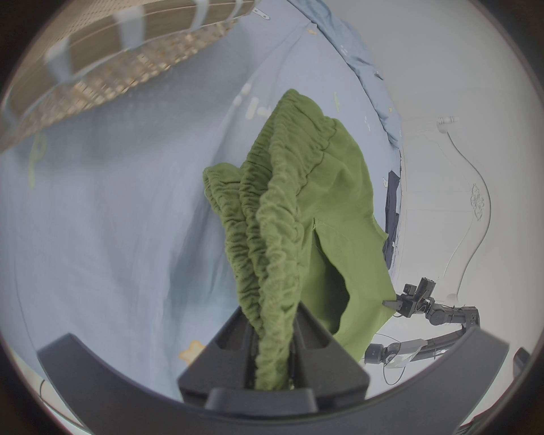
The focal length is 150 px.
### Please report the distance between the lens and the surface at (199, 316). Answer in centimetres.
10.1

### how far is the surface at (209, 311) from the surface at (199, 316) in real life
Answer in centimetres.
0.9

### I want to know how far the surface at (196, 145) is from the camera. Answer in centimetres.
9.6

